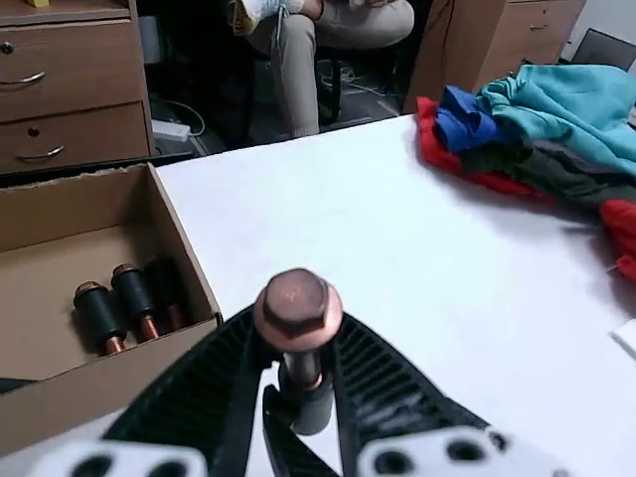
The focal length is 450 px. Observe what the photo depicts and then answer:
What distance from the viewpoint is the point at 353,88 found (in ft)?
7.73

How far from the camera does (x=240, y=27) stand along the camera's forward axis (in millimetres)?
1255

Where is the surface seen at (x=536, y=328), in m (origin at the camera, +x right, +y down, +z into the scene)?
(0.163, 0.067, 0.337)

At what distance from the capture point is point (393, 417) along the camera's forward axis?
84 millimetres

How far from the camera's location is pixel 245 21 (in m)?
1.24

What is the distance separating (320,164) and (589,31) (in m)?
2.38

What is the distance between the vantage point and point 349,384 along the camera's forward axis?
9.5 cm

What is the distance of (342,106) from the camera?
2.20 meters

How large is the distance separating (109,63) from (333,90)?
113.9 cm

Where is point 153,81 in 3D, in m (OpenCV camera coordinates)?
(-0.694, -0.661, 1.901)

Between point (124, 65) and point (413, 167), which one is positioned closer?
point (413, 167)

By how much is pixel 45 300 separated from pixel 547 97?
1.459ft

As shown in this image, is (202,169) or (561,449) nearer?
(561,449)

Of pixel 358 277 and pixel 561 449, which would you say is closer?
pixel 561 449

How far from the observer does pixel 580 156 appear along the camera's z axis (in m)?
0.39

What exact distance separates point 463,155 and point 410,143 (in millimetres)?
82

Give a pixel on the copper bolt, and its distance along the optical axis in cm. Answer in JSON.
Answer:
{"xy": [297, 306], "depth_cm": 11.3}

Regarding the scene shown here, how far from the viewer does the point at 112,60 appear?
101.1 cm
